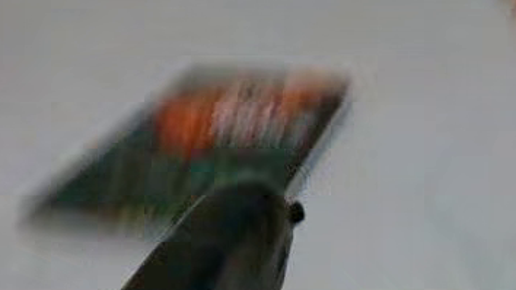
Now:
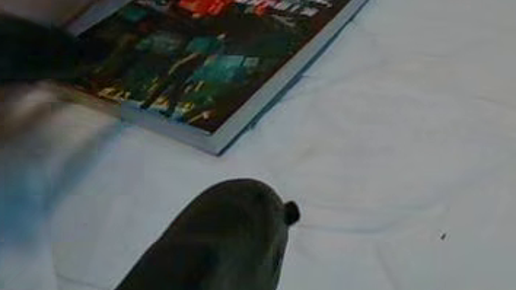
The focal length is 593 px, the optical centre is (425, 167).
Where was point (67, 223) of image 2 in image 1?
out of view
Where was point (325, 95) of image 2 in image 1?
[4, 245]
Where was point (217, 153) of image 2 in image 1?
out of view
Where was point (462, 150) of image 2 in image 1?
hidden
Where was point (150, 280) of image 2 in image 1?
on the gripper
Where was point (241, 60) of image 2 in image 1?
out of view
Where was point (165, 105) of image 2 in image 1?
out of view
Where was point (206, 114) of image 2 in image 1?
out of view
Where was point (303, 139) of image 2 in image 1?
out of view
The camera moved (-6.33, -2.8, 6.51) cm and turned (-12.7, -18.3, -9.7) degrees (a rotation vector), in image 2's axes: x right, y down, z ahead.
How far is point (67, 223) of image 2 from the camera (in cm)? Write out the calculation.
In image 1: out of view, so can't triangulate
Depth ≈ 27.8 cm
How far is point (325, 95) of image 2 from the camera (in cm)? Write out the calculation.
In image 1: (4, 245)
Lens distortion: small
With the camera's turn undone = (4, 245) rotated by (12.7, 18.3, 9.7) degrees = (245, 63)
Disparity in x = 245 - 325 = -80 px
Pixels from centre = 245 - 425 = -180 px
Depth = (focal length × move right - pixels from centre × move ahead) / disparity = (593 × (-6.33) - (-180) × 6.51) / (-80) = (-3753.69 - (-1171.8)) / (-80) = -2581.89 / (-80) = 32.3 cm
